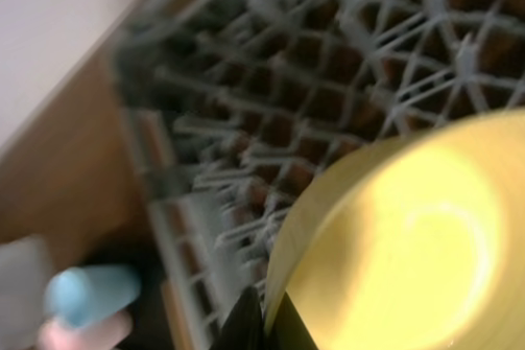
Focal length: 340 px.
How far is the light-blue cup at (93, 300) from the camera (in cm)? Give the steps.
Actual size ≈ 6.9 cm
Opposite edges: (90, 267), (95, 322)
Size in pixels = sqrt((95 - 90)^2 + (322 - 267)^2) = 55 px
Distance from the camera = focal length * actual size / size in pixels = 340 * 6.9 / 55 = 42.7 cm
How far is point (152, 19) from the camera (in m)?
0.314
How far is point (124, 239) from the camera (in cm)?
49.5
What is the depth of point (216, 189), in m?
0.375
